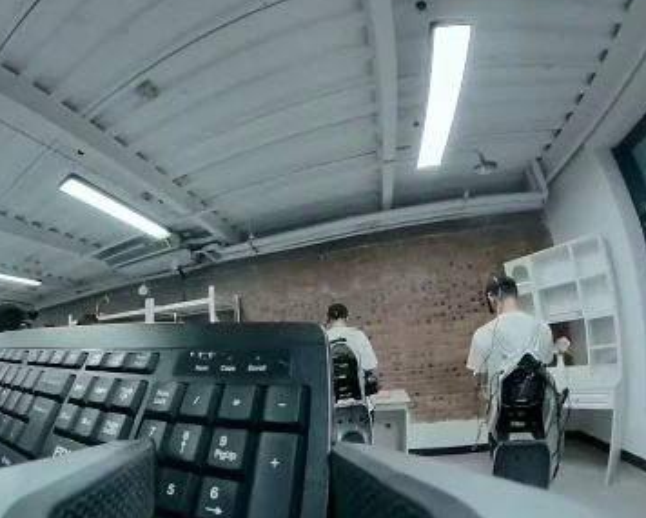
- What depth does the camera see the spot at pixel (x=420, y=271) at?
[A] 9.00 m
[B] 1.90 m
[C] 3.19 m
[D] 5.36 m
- C
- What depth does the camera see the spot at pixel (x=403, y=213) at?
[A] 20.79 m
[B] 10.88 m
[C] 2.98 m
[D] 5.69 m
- C
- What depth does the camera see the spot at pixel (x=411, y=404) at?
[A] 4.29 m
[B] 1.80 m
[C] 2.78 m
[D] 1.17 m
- C
